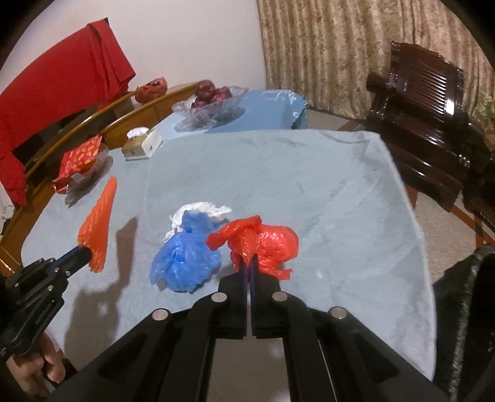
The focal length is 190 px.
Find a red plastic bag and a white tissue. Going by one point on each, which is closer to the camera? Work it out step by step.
Red plastic bag: at (275, 245), depth ~ 12.9 cm
White tissue: at (215, 214), depth ~ 25.7 cm
Depths: 12.9 < 25.7
Closer to the camera: red plastic bag
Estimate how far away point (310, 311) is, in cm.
6.9
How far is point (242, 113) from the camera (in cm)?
62.0
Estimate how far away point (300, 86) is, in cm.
185.5
